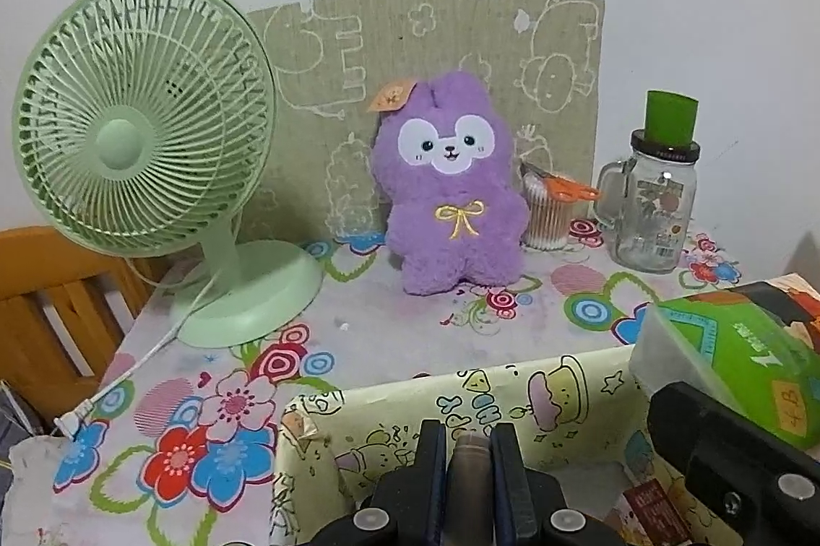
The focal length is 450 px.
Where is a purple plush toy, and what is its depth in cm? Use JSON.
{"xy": [441, 154], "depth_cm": 38.6}
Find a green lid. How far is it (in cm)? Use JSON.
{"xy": [670, 115], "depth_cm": 35.2}
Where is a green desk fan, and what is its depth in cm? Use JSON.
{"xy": [144, 105], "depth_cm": 20.3}
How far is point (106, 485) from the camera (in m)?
0.243
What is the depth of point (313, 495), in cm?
17.9
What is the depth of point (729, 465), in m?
0.069
